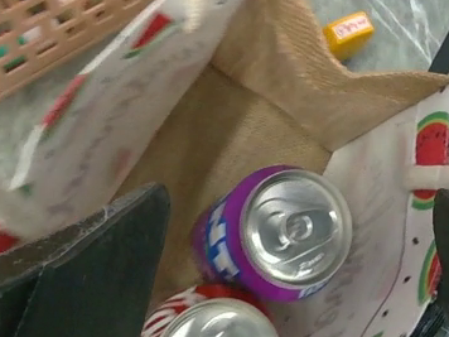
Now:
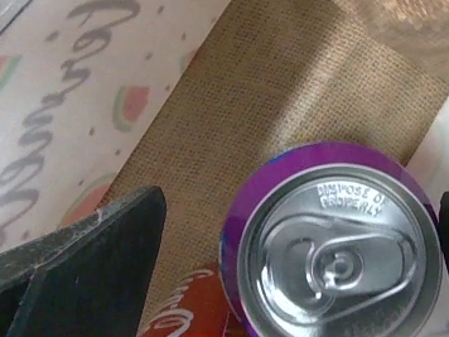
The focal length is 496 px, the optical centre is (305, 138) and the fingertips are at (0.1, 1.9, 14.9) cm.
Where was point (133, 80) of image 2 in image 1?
[125, 141]
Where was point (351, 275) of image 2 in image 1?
[303, 232]
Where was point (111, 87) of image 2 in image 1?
[116, 144]
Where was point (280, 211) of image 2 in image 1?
[262, 196]
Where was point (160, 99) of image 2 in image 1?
[134, 161]
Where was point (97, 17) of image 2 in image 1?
[129, 92]
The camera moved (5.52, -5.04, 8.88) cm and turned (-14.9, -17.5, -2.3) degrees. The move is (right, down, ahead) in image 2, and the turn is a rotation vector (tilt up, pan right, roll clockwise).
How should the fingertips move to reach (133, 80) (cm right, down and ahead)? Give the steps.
Same point in image 1: (125, 141)
Lens distortion: small
Corrected for the turn = (125, 141) rotated by (14.9, 17.5, 2.3) degrees = (284, 8)
Shift in x = 284 − 133 = 151 px
Pixels from centre = 284 − 305 = -21 px
Depth = (focal length × move right − pixels from centre × move ahead) / shift = (496 × 5.52 − (-21) × 8.88) / 151 = (2737.92 − (-186.48)) / 151 = 2924.4 / 151 = 19.4 cm
Right of the camera = (x − centre x) × depth / focal length = (133 − 305) × 19.4 / 496 = -6.7 cm
Down from the camera = (y − centre y) × depth / focal length = (80 − 138) × 19.4 / 496 = -2.3 cm
From the fingertips = (right, down, depth) − fingertips = (-6.7, -2.3, 19.4) − (0.1, 1.9, 14.9) = (-6.8, -4.2, 4.5) cm
Would the fingertips close on that exact spot? no
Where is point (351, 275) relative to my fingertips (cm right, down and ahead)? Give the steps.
Same point in image 1: (303, 232)
Lens distortion: small
Corrected for the turn = (303, 232) rotated by (14.9, 17.5, 2.3) degrees = (458, 105)
Shift in y = 105 − 275 = -170 px
Pixels from centre = 105 − 138 = -33 px
Depth = (focal length × move down − pixels from centre × move ahead) / shift = (496 × (-5.04) − (-33) × 8.88) / (-170) = (-2499.84 − (-293.04)) / (-170) = -2206.8 / (-170) = 13.0 cm
Right of the camera = (x − centre x) × depth / focal length = (351 − 305) × 13.0 / 496 = 1.2 cm
Down from the camera = (y − centre y) × depth / focal length = (275 − 138) × 13.0 / 496 = 3.6 cm
From the fingertips = (right, down, depth) − fingertips = (1.2, 3.6, 13.0) − (0.1, 1.9, 14.9) = (1.1, 1.7, -1.9) cm
Would the fingertips close on that exact spot? maybe
